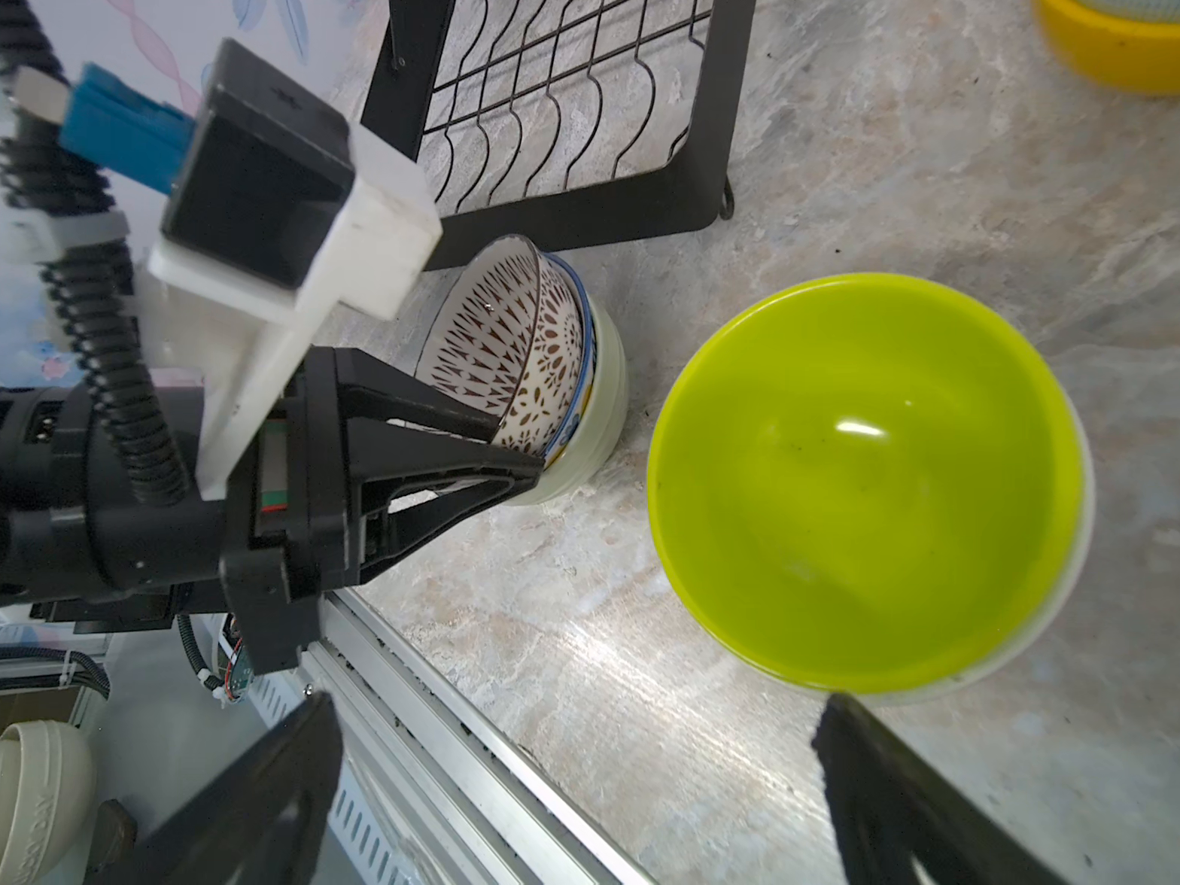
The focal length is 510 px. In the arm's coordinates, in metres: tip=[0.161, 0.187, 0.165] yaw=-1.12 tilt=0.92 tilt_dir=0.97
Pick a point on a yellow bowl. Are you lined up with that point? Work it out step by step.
Yellow bowl: pixel (1151, 59)
Where the gripper would land if lowered vertically: (784, 653)
Error right in the image ≈ 0.141 m
Error up in the image ≈ 0.173 m
Image right, in the arm's axes = (cos(yaw), sin(yaw)) = (cos(-1.12), sin(-1.12)) = (0.436, -0.900)
Image up, in the arm's axes = (-sin(yaw), cos(yaw)) = (0.900, 0.436)
Move = error right · image right + error up · image up = 0.141 · (0.436, -0.900) + 0.173 · (0.900, 0.436) = (0.217, -0.051) m
Target = tip + move = (0.161, 0.187) + (0.217, -0.051) = (0.378, 0.136) m
Length of the move = √(0.217² + (-0.051)²) = 0.223 m
Lined up (within 0.02 m)? 0.223 ≥ 0.02, so no
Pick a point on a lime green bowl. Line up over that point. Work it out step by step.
Lime green bowl: pixel (869, 469)
Where the gripper would land if lowered vertically: (784, 653)
Error right in the image ≈ 0.046 m
Error up in the image ≈ 0.063 m
Image right, in the arm's axes = (cos(yaw), sin(yaw)) = (cos(-1.12), sin(-1.12)) = (0.436, -0.900)
Image up, in the arm's axes = (-sin(yaw), cos(yaw)) = (0.900, 0.436)
Move = error right · image right + error up · image up = 0.046 · (0.436, -0.900) + 0.063 · (0.900, 0.436) = (0.077, -0.014) m
Target = tip + move = (0.161, 0.187) + (0.077, -0.014) = (0.238, 0.173) m
Length of the move = √(0.077² + (-0.014)²) = 0.078 m
Lined up already (within 0.02 m)? 0.078 ≥ 0.02, so no
